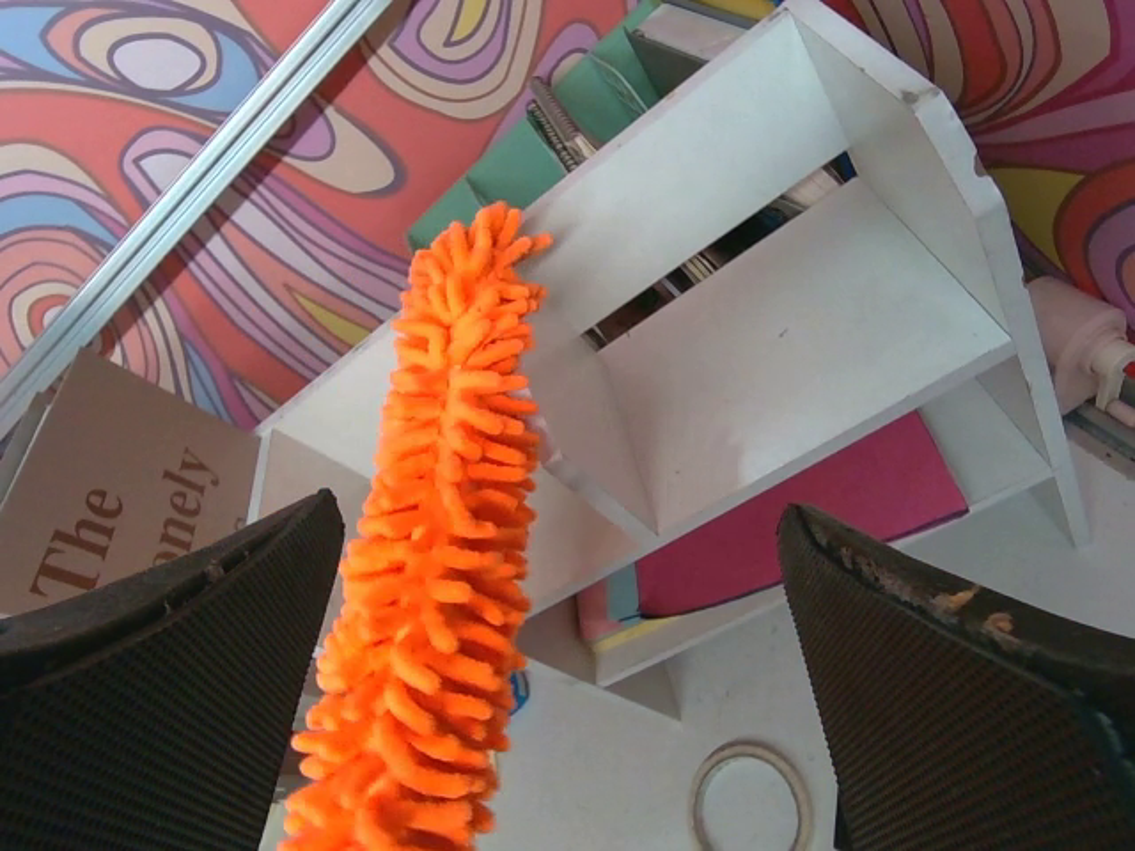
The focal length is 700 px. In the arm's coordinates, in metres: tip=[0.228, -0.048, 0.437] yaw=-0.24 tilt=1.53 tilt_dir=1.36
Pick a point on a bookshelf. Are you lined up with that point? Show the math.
Bookshelf: at (880, 309)
Going straight down, the gripper lands at: (851, 714)
Gap right in the image ≈ 0.059 m
Gap up in the image ≈ 0.181 m
Image right, in the arm's axes = (cos(yaw), sin(yaw)) = (cos(-0.24), sin(-0.24)) = (0.971, -0.238)
Image up, in the arm's axes = (-sin(yaw), cos(yaw)) = (0.238, 0.971)
Move = gap right × image right + gap up × image up = 0.059 × (0.971, -0.238) + 0.181 × (0.238, 0.971) = (0.100, 0.162) m
Target = tip + move = (0.228, -0.048) + (0.100, 0.162) = (0.328, 0.114) m
Distance to move = √(0.100² + 0.162²) = 0.190 m
Lined up (within 0.02 m)? 0.190 ≥ 0.02, so no
